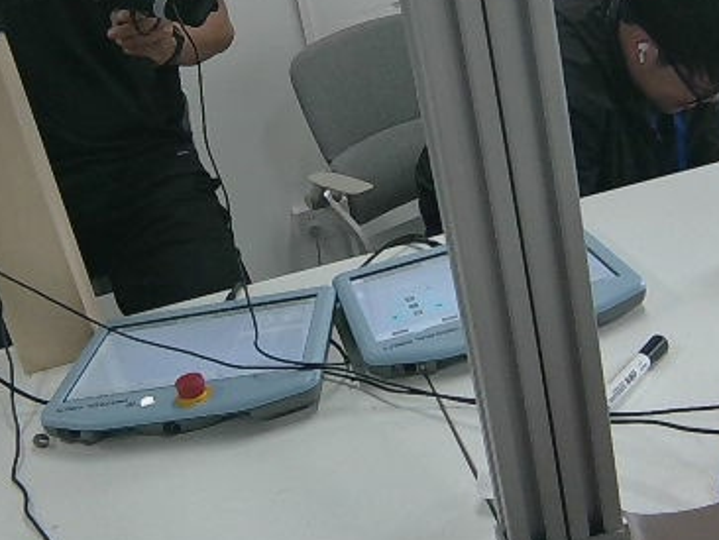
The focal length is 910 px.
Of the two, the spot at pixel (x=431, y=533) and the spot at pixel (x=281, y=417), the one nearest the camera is the spot at pixel (x=431, y=533).
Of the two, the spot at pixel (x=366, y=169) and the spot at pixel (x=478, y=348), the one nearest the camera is the spot at pixel (x=478, y=348).
